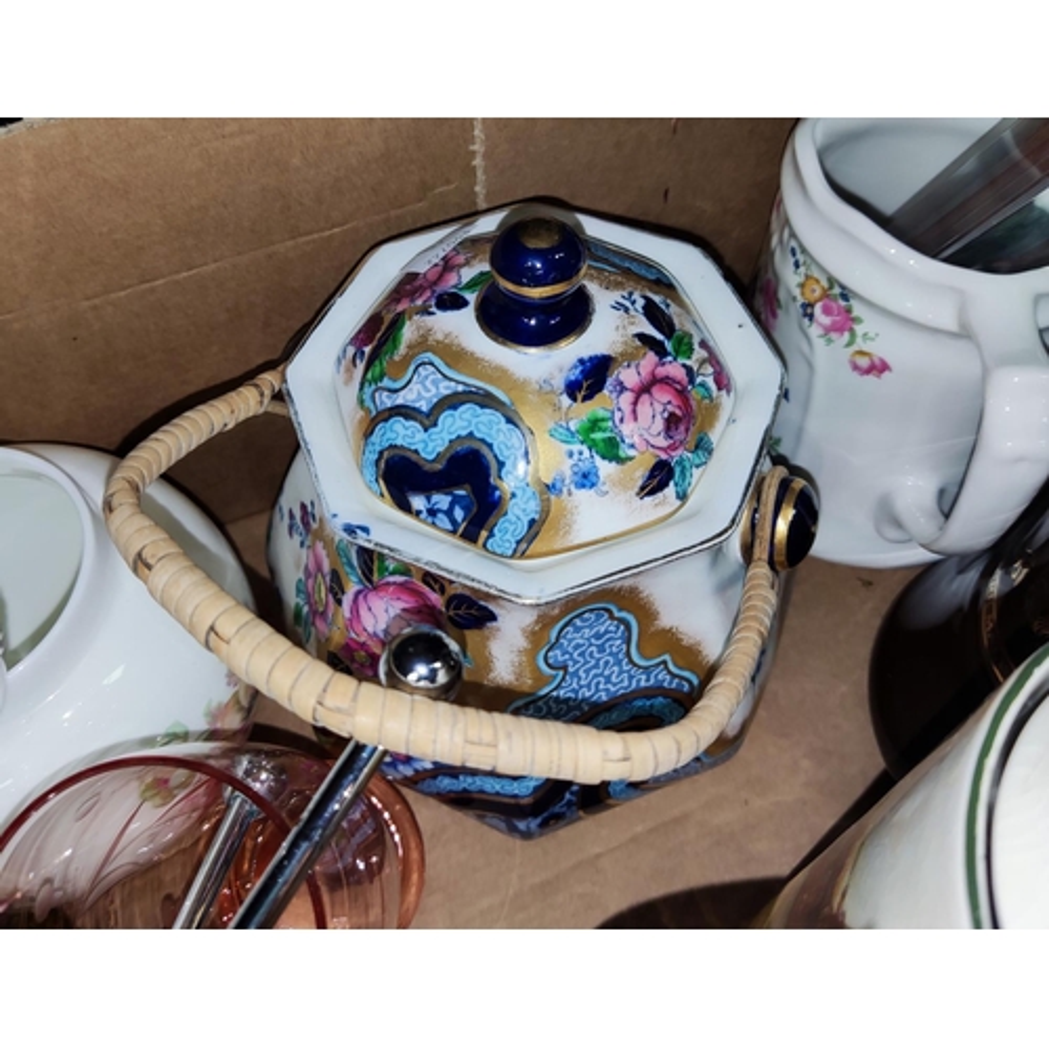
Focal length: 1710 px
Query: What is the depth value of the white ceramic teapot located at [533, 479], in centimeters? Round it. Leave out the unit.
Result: 45
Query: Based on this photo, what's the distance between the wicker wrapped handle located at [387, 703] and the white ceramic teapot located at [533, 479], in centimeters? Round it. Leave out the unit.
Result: 7
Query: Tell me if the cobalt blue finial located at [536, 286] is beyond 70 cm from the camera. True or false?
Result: False.
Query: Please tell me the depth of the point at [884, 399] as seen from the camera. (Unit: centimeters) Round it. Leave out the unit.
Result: 54
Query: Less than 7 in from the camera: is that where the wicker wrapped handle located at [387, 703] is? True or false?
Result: False.
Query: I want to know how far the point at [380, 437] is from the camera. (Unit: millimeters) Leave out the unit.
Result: 459
